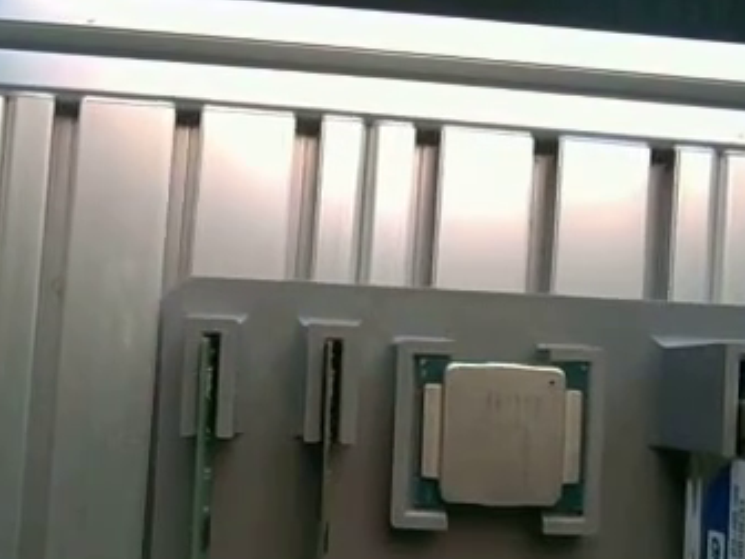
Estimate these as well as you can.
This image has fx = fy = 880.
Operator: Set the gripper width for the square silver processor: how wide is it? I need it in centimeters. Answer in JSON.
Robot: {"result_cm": 3.8}
